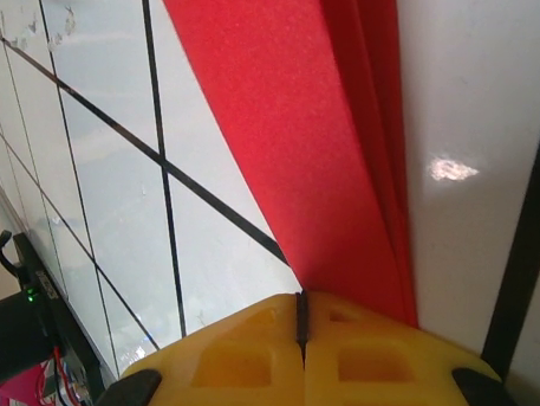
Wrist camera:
[request] vertical gripper-frame offset to the red paper at pixel (259, 36)? Measure in meters.
[reply] 0.055 metres up
[request] What side-to-side motion aligns the claw with the red paper at pixel (259, 36)? Measure in meters.
[reply] 0.008 metres to the left
